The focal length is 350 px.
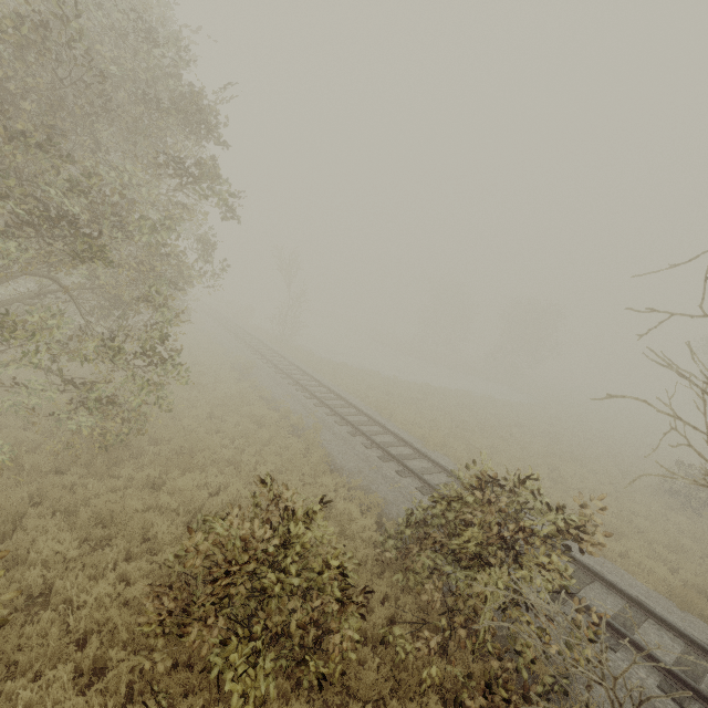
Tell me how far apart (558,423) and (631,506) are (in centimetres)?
1365

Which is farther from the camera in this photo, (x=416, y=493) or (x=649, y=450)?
(x=649, y=450)

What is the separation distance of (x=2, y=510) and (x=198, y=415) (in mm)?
6864

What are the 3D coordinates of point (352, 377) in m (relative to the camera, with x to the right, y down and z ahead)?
(-0.12, 1.69, 25.16)

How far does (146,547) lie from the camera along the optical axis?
6.98m

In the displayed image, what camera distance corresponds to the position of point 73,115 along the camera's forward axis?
6551 mm

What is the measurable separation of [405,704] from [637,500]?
621 inches

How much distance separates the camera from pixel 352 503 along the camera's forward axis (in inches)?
384

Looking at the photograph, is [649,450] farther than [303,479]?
Yes

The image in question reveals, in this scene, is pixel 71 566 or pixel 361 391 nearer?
pixel 71 566

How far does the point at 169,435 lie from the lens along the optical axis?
1066 cm

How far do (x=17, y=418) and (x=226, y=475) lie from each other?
243 inches

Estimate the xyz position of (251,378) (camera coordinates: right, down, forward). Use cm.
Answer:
(-520, 126, 1798)

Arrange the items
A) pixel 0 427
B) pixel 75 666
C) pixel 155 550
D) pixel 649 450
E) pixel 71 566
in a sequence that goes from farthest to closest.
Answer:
pixel 649 450, pixel 0 427, pixel 155 550, pixel 71 566, pixel 75 666

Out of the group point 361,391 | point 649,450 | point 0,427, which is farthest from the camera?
point 649,450

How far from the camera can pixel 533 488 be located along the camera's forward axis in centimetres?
643

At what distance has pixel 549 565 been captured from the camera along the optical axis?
582cm

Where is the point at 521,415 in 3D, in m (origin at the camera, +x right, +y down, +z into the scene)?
(12.53, 4.59, 26.47)

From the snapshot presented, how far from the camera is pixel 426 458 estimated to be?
13.3 meters

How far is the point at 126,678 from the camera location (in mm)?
4676
